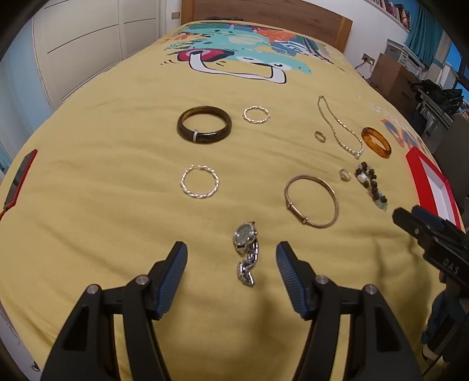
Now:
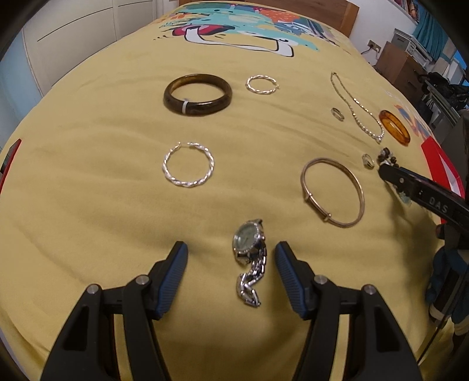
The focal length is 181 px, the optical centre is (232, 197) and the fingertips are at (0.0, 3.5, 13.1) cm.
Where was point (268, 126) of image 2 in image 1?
[260, 151]
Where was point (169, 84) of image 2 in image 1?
[181, 115]
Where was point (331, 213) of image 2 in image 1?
[308, 217]
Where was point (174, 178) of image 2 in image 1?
[189, 191]
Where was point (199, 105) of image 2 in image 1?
[206, 135]
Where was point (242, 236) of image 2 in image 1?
[240, 233]
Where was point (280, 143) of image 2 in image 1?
[269, 166]
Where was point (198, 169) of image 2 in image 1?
[207, 185]
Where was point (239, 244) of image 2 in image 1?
[238, 239]
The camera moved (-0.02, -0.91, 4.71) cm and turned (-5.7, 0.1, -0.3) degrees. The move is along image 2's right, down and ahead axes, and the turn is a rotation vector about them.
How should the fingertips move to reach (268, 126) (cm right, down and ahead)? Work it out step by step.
Same point in image 1: (260, 151)
Lens distortion: small
With the camera's turn undone = (260, 151) rotated by (5.7, -0.1, 0.3) degrees = (261, 131)
Parallax in x = 261 - 268 = -7 px, too small to triangulate
Depth by eye ≈ 15.8 cm
Right of the camera ≈ 3.4 cm
Down from the camera ≈ -6.7 cm
Offset = (right, down, depth) - fingertips = (3.4, -6.7, 15.8) - (0.0, 3.5, 13.1) = (3.4, -10.2, 2.7) cm
Would closing now pinch that exact spot? no
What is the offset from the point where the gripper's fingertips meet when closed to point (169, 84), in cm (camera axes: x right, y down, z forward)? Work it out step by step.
Same point in image 1: (181, 115)
Lens distortion: too large to triangulate
Depth by eye ≈ 16.7 cm
Right of the camera ≈ -7.2 cm
Down from the camera ≈ -12.9 cm
Offset = (right, down, depth) - fingertips = (-7.2, -12.9, 16.7) - (0.0, 3.5, 13.1) = (-7.2, -16.4, 3.6) cm
Would closing now pinch that exact spot? no
